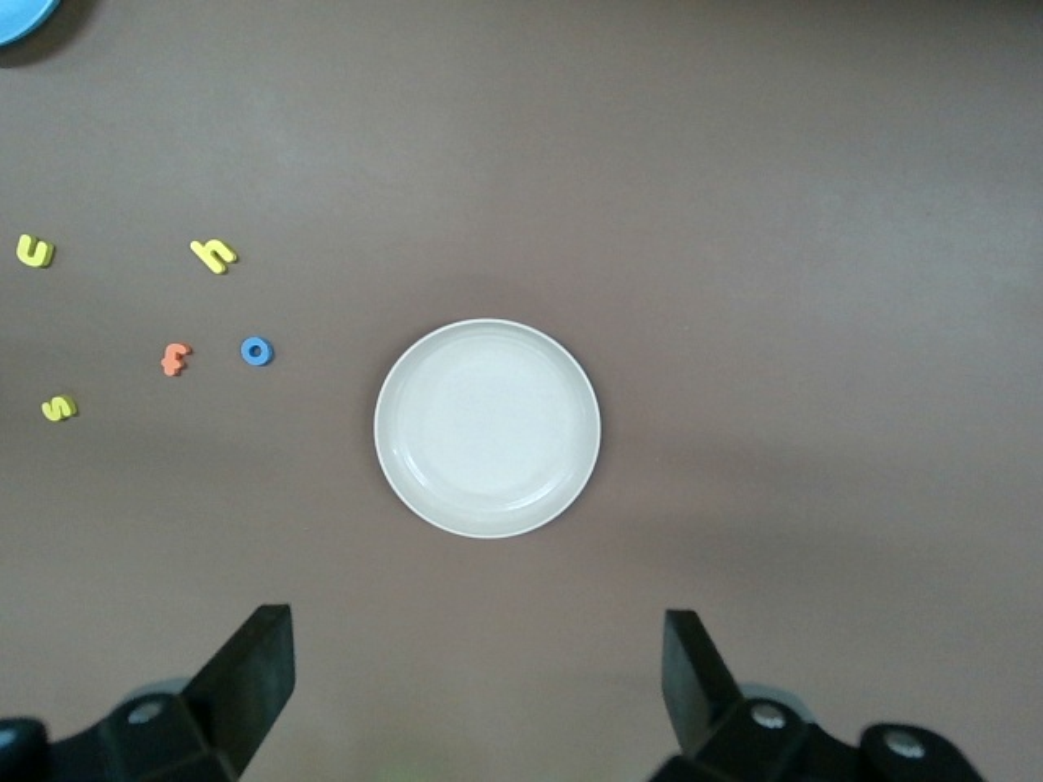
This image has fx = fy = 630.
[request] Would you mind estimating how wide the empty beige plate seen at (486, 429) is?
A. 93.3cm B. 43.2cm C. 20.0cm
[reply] C. 20.0cm
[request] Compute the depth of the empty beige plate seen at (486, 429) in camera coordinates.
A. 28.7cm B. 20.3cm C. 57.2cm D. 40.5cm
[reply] C. 57.2cm
